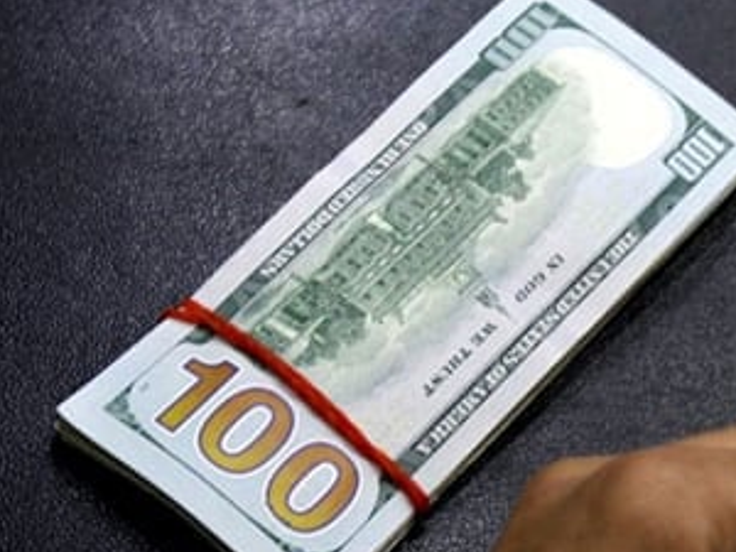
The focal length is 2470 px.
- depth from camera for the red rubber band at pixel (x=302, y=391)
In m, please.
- 0.513 meters.
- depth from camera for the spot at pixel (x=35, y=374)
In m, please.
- 0.515 meters.
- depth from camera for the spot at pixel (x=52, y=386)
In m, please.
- 0.514 meters.
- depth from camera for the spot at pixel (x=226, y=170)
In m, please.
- 0.533 meters.
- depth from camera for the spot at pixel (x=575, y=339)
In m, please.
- 0.517 meters.
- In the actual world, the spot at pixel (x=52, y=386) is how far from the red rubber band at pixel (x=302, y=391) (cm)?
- 5.2 centimeters.
